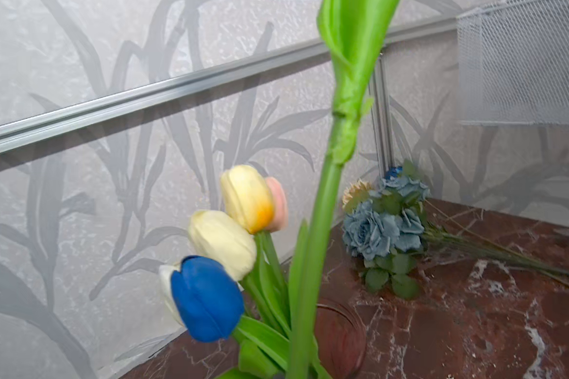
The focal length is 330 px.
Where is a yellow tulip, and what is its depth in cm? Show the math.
Location: (245, 191)
Edge pixels: (231, 169), (263, 227)
Apparent size = sqrt((263 - 231)**2 + (227 - 169)**2) = 66 px
Real size ~ 4.3 cm
Depth = focal length * real size / apparent size = 330 * 4.3 / 66 = 21.5 cm
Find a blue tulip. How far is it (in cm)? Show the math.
Location: (204, 295)
Edge pixels: (180, 262), (230, 333)
Apparent size = sqrt((230 - 180)**2 + (333 - 262)**2) = 87 px
Real size ~ 4.3 cm
Depth = focal length * real size / apparent size = 330 * 4.3 / 87 = 16.3 cm
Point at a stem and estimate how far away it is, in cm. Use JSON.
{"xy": [320, 224], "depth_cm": 6.6}
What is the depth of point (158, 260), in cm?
60.4
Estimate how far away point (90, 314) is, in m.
0.55
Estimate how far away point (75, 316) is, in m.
0.53
